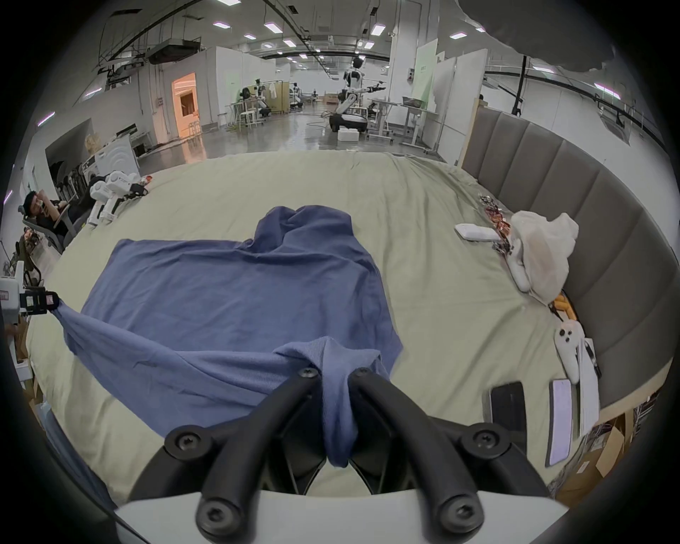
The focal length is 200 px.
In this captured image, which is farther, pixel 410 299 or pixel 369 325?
pixel 410 299

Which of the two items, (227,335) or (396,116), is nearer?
(227,335)

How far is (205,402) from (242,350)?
0.08 meters

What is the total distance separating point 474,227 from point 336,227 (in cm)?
33.9

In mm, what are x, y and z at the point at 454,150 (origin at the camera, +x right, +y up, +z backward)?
(1496, 1603, -2051)

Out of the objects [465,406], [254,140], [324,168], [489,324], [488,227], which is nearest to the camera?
[465,406]

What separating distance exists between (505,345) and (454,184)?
0.58m

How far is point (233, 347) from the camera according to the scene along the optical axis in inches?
8.83

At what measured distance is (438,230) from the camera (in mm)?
415

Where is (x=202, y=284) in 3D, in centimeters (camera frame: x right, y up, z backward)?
(-22.7, -2.0, -28.2)

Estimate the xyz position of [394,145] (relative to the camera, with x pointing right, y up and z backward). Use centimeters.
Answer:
(91.4, 216.5, -290.6)

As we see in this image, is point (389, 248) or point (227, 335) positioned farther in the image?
point (389, 248)

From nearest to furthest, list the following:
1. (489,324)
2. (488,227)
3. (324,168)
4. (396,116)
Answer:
(489,324), (488,227), (324,168), (396,116)

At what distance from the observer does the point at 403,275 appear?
0.32 m

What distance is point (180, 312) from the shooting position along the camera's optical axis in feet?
0.80

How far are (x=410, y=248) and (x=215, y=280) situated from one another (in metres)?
0.35

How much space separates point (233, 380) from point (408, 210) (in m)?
0.48

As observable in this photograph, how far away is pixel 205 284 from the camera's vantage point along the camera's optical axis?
282 millimetres

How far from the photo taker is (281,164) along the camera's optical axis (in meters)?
0.64

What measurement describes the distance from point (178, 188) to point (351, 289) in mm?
740

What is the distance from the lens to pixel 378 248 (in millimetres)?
362

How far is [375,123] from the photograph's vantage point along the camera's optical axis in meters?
3.41

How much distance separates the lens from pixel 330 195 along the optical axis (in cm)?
48.6
